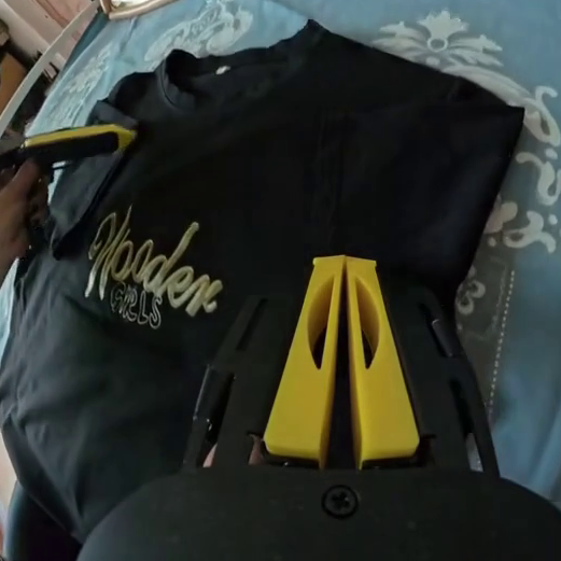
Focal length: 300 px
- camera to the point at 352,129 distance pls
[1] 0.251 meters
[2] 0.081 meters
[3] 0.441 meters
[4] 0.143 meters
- [1] 0.251 meters
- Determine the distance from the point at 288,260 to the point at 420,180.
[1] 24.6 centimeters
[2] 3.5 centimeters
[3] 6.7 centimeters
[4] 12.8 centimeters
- [4] 12.8 centimeters
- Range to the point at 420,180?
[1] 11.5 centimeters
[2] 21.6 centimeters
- [2] 21.6 centimeters
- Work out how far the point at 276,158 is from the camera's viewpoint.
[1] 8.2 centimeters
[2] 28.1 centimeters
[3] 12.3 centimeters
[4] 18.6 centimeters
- [2] 28.1 centimeters
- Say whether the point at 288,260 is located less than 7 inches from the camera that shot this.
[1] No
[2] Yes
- [1] No
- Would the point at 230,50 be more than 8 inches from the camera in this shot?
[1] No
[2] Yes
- [2] Yes
